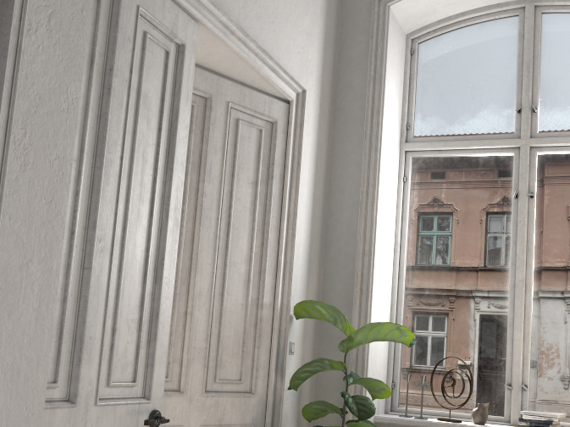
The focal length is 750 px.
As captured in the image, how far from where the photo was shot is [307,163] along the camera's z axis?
15.8 ft

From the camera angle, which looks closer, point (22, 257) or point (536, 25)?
point (22, 257)

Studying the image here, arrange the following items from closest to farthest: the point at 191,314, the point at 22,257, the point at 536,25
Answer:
1. the point at 22,257
2. the point at 191,314
3. the point at 536,25

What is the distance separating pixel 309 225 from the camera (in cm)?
485

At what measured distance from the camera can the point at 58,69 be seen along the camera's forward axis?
2.69m

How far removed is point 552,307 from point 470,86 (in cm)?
169

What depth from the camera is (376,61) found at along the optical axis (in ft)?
17.1

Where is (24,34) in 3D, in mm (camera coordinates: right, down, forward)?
(-849, -584, 2545)

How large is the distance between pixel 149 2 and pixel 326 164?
2.15 meters

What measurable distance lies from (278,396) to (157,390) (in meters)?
1.22

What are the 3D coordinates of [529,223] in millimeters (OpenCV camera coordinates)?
(1668, 65, 5051)

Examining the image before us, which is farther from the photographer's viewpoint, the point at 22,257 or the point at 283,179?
the point at 283,179

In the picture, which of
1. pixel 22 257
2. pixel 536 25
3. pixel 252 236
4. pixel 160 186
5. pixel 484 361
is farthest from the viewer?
pixel 536 25

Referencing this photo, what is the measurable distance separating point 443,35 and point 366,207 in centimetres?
154

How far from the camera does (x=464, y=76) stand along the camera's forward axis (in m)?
5.47

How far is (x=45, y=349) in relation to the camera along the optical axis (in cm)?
260

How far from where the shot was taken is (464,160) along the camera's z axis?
17.5 feet

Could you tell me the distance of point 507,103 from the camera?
17.4 feet

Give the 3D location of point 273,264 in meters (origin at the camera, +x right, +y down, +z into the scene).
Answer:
(-0.07, 0.30, 4.38)

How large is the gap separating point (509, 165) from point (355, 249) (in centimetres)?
126

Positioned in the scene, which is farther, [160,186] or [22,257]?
[160,186]

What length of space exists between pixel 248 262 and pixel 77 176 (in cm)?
161

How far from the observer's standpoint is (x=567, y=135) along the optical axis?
5.08 metres
